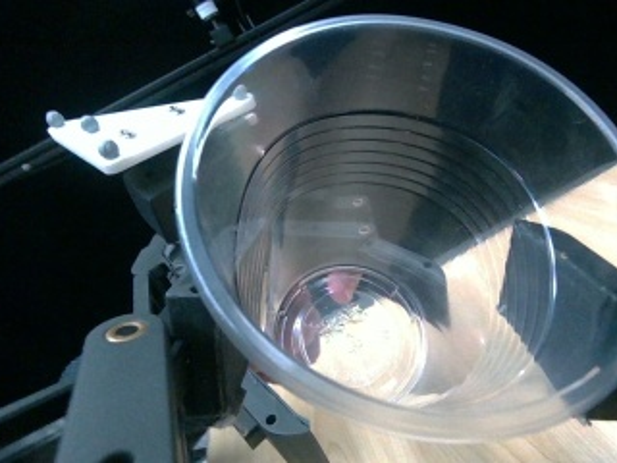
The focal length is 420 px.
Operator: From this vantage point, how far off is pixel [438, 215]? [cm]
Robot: About 16.1cm.
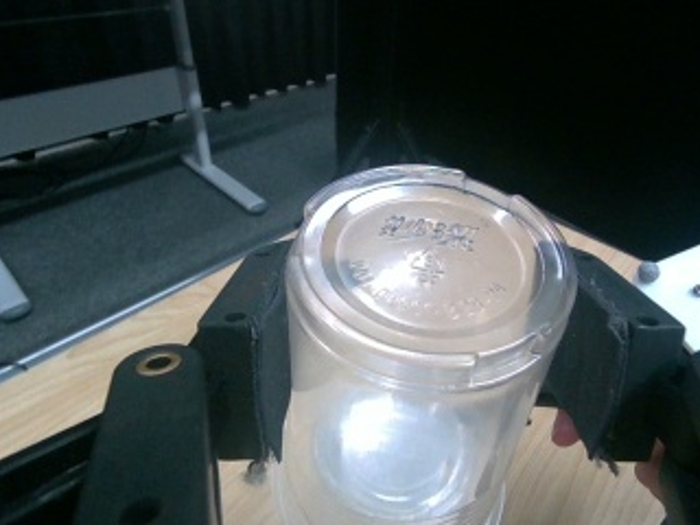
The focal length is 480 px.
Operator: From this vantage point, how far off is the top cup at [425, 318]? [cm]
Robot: About 7.9cm.
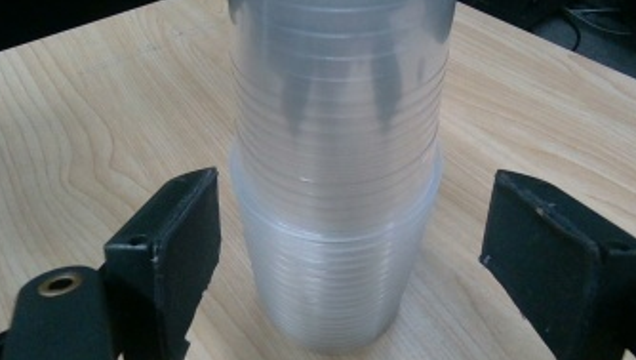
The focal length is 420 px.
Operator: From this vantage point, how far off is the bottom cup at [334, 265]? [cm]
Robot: About 12.9cm.
